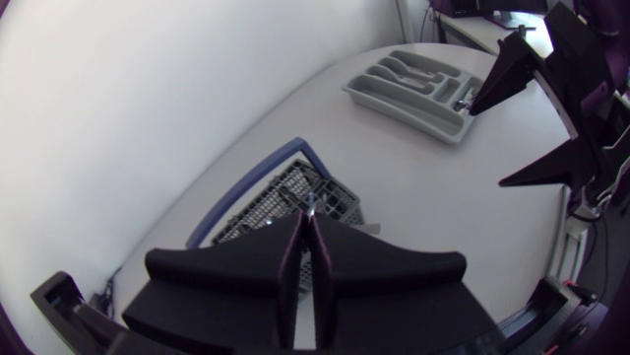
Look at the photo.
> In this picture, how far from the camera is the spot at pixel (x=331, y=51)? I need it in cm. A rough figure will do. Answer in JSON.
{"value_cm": 87}
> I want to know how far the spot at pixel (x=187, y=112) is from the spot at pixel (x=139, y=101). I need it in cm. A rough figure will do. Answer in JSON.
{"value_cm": 16}
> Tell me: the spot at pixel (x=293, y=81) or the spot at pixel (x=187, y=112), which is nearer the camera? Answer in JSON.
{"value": "spot at pixel (x=187, y=112)"}
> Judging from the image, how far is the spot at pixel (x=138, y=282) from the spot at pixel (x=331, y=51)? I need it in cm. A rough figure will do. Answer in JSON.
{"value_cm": 114}
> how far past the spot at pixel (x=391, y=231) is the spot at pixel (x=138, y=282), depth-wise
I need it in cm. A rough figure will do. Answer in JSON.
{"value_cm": 13}
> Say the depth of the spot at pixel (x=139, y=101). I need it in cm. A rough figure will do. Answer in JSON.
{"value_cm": 49}
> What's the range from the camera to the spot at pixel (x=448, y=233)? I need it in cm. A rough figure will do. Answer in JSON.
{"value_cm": 31}
